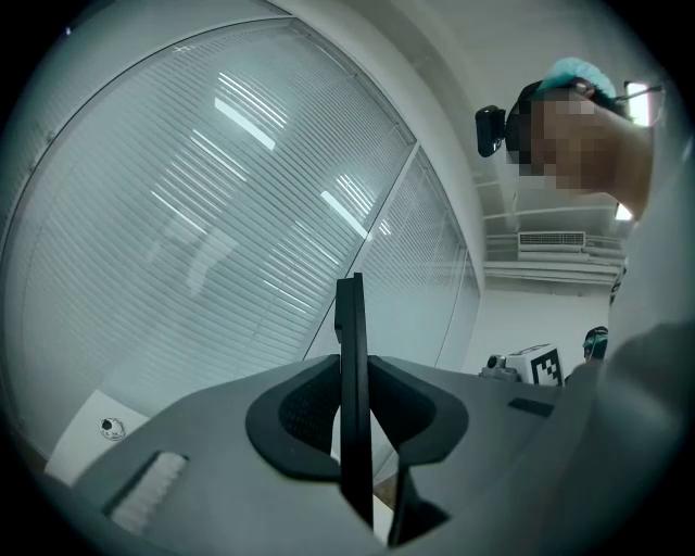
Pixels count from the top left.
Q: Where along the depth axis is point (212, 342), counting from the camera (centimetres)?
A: about 31.5 cm
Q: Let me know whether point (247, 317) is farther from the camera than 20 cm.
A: yes
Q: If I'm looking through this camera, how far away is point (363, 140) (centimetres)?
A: about 56.7 cm
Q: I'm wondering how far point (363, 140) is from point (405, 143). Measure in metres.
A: about 0.378 m
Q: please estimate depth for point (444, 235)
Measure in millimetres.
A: about 1023 mm
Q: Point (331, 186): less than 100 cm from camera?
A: yes
